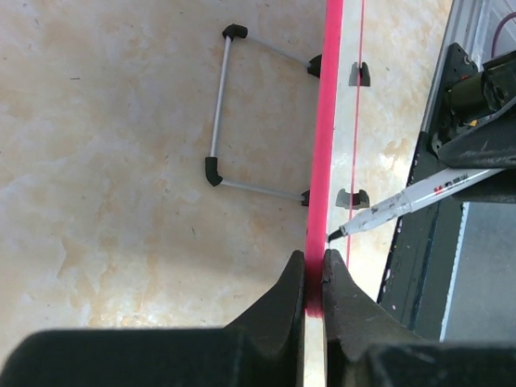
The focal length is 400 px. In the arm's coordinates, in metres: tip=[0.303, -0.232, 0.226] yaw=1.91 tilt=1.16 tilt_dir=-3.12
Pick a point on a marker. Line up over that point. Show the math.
Marker: at (447, 182)
Going straight down, the gripper lands at: (162, 273)
Offset right in the image ~ 0.045 m
Offset up in the image ~ 0.031 m
Image right, in the arm's axes = (cos(yaw), sin(yaw)) = (cos(1.91), sin(1.91)) = (-0.333, 0.943)
Image up, in the arm's axes = (-sin(yaw), cos(yaw)) = (-0.943, -0.333)
Move = offset right * image right + offset up * image up = 0.045 * (-0.333, 0.943) + 0.031 * (-0.943, -0.333) = (-0.044, 0.032) m
Target = tip + move = (0.303, -0.232) + (-0.044, 0.032) = (0.259, -0.200) m
Distance to move = sqrt((-0.044)**2 + 0.032**2) = 0.054 m
Lined up before moving (within 0.02 m)? 0.054 >= 0.02, so no
